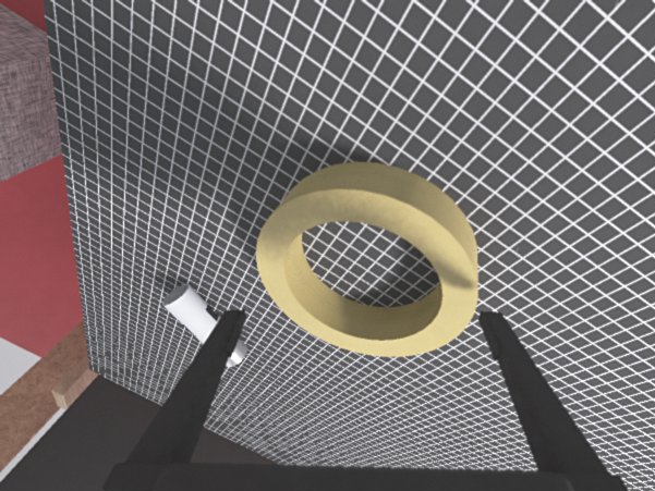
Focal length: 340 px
Prompt: The gripper needs to line up with the battery; what side-to-side move does that take? No need to be exact. Don't use digits.
Response: Left by one hundred eleven millimetres

Prompt: The gripper needs to line up with pixel 358,235; what side-to-side move does that take? No need to be exact. Don't use digits.
Response: Left by two millimetres

Prompt: The gripper needs to line up with the roll of tape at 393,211; what side-to-side move does that take? No need to be exact. Don't use digits.
Response: Right by eleven millimetres

Prompt: The gripper needs to line up with pixel 300,345; what side-to-side move does that take? No need to be exact. Don't use digits.
Response: Left by forty-three millimetres

Prompt: The gripper needs to line up with pixel 508,64; what side-to-side move does that take? No need to be exact. Don't use digits.
Response: Right by forty-five millimetres

Prompt: How far must the end effector move forward until its tips are level with the roll of tape? No need to be exact. Don't use digits.
Response: Eighteen millimetres

Prompt: Tell me whether the jaws would still fall short of the battery once pushed 50 millimetres along their axis.
Response: Yes

